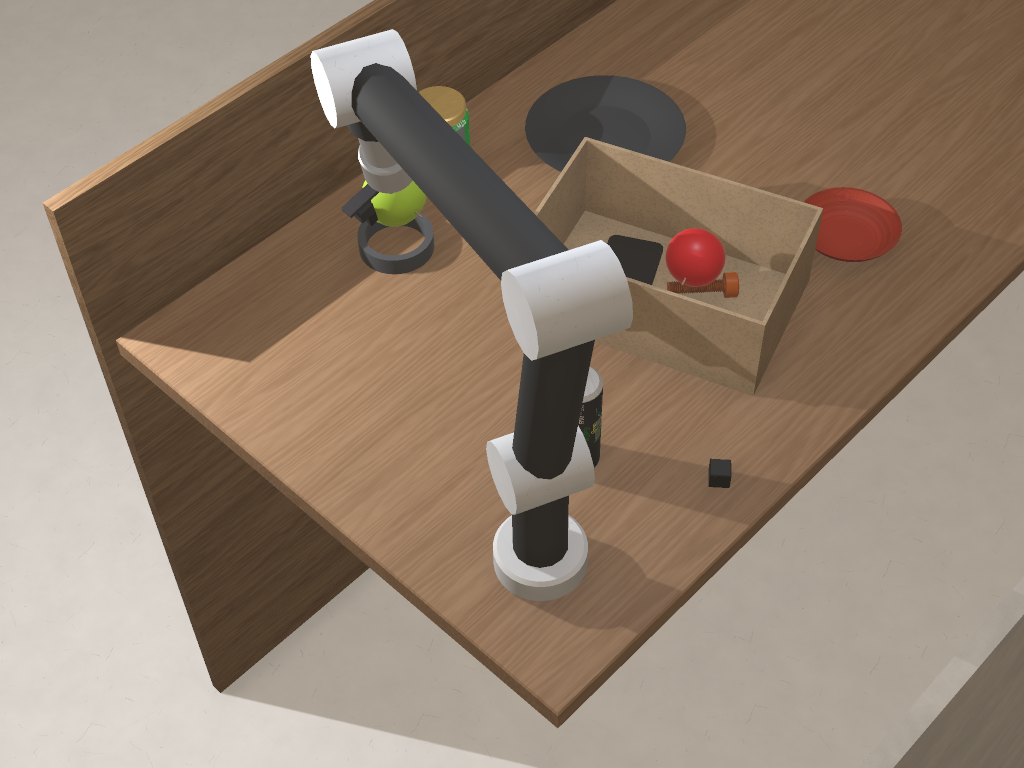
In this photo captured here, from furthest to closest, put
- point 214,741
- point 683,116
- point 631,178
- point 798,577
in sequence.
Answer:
1. point 798,577
2. point 214,741
3. point 683,116
4. point 631,178

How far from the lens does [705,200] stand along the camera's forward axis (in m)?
1.80

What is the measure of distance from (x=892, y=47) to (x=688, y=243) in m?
0.58

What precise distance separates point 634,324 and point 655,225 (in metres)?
0.20

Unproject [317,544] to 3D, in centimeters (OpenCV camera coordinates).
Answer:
(-31.7, 26.2, 244.9)

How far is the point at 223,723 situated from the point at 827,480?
1.15m

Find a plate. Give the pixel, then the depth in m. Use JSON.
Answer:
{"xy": [604, 119], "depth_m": 2.011}

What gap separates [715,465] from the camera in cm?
161.8

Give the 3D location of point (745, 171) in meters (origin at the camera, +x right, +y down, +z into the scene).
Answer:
(0.303, -0.276, 1.947)

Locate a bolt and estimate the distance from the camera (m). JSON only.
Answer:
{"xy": [717, 285], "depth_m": 1.789}

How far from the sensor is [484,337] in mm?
1772

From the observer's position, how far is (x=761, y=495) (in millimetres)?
1620

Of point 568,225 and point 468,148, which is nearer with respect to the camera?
point 468,148

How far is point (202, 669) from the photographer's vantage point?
2.51m

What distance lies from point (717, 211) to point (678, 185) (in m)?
0.06

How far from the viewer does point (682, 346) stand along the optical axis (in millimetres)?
1700

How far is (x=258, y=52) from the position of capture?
11.655 ft

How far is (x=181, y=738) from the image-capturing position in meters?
2.43
